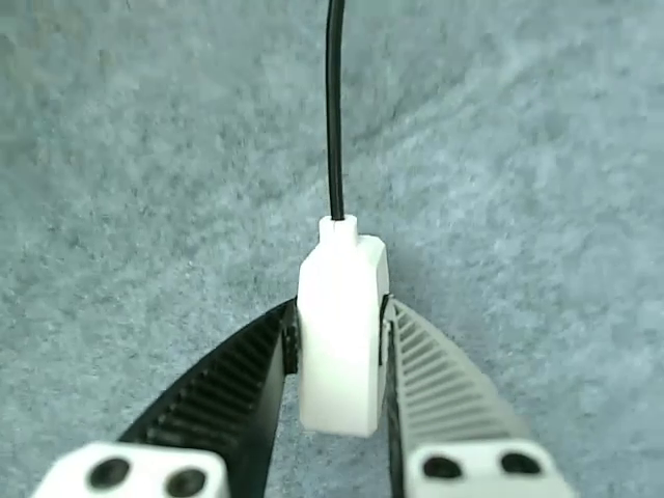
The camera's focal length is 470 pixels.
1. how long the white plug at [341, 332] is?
Physically, the white plug at [341, 332] is about 61 millimeters in length.
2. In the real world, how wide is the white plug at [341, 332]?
The physical width of the white plug at [341, 332] comes out to 22 millimeters.
